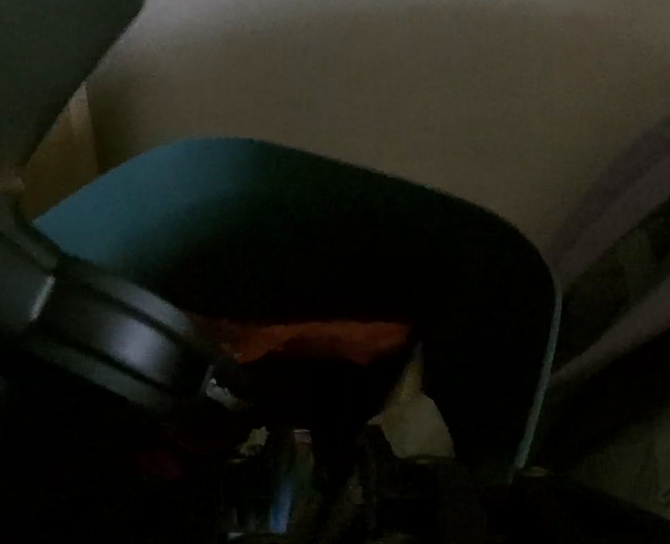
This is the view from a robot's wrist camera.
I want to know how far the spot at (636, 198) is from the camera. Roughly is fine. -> 30 cm
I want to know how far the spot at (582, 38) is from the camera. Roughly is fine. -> 37 cm
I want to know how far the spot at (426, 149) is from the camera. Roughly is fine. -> 49 cm
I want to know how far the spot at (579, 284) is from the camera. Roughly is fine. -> 35 cm
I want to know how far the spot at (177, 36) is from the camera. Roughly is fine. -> 52 cm
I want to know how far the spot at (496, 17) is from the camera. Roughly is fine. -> 39 cm
